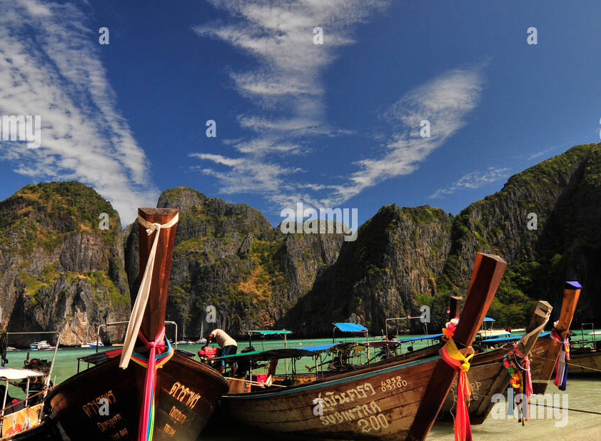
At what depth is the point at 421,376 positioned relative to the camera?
6.22m

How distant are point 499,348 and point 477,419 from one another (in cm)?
221

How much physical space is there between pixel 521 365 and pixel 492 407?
10.7 feet

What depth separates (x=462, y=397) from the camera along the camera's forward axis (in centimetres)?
549

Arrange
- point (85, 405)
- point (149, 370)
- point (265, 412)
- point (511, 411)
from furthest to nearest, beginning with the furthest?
point (511, 411), point (265, 412), point (85, 405), point (149, 370)

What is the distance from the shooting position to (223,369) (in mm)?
13095

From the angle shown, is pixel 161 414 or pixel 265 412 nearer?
pixel 161 414

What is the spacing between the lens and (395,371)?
6.42 meters

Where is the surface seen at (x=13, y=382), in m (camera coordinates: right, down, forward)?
(-6.39, 3.65, 8.77)

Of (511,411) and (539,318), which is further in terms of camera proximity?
(511,411)

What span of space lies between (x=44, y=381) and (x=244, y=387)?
18.2ft

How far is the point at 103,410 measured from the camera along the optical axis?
6.09 meters

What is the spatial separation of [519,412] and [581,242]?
252 feet

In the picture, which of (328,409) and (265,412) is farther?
(265,412)

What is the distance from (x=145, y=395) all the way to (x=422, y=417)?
4392 millimetres

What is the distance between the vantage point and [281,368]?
33.2m

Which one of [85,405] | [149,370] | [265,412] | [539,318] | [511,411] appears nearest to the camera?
[149,370]

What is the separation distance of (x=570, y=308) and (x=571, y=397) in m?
9.64

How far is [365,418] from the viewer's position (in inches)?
272

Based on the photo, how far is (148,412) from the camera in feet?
17.1

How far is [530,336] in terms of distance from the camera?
26.0ft

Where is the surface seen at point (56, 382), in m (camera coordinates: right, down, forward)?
(-17.02, 11.42, 27.35)

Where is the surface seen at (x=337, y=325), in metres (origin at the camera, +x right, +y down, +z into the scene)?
(1.60, 4.45, 15.98)
